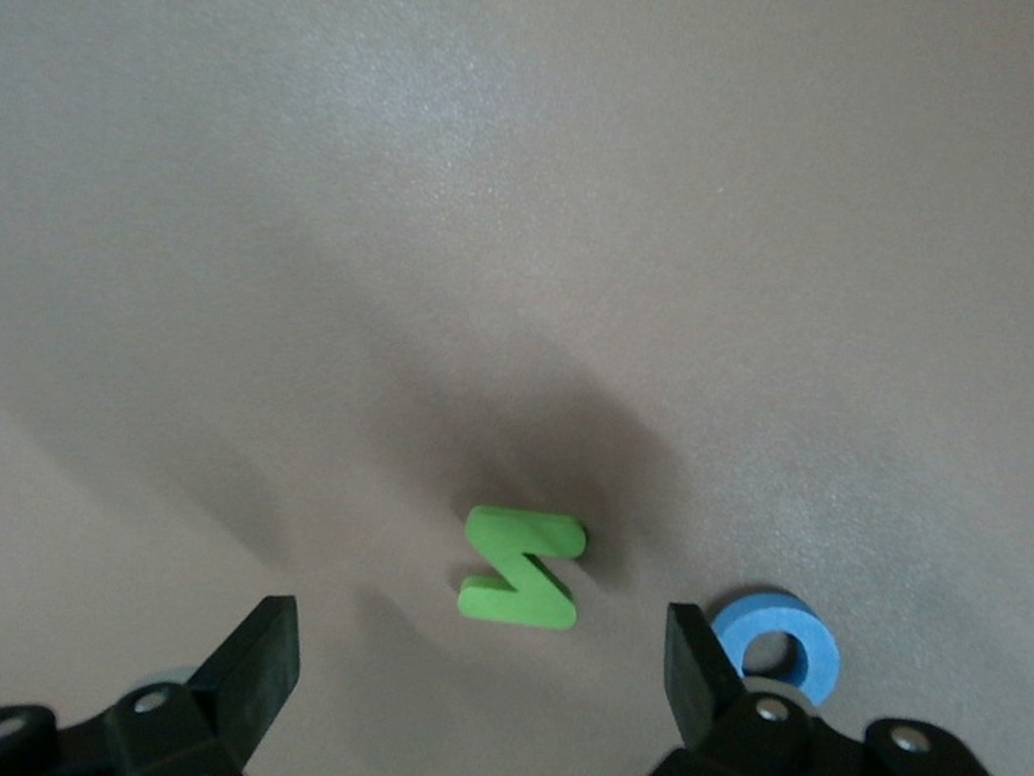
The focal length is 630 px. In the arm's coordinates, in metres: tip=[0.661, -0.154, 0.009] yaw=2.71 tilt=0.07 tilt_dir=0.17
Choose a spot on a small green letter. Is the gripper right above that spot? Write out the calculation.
Small green letter: pixel (529, 597)
Going straight down, the gripper lands at: (485, 620)
Error right in the picture ≈ 0.012 m
Error up in the picture ≈ 0.008 m
Picture right, in the arm's axes = (cos(yaw), sin(yaw)) = (cos(2.71), sin(2.71)) = (-0.908, 0.418)
Picture up, in the arm's axes = (-sin(yaw), cos(yaw)) = (-0.418, -0.908)
Move = error right × picture right + error up × picture up = 0.012 × (-0.908, 0.418) + 0.008 × (-0.418, -0.908) = (-0.014, -0.002) m
Goal = tip + move = (0.661, -0.154) + (-0.014, -0.002) = (0.647, -0.156) m
Length of the move = √((-0.014)² + (-0.002)²) = 0.014 m
Lined up (within 0.02 m)? 0.014 < 0.02, so yes
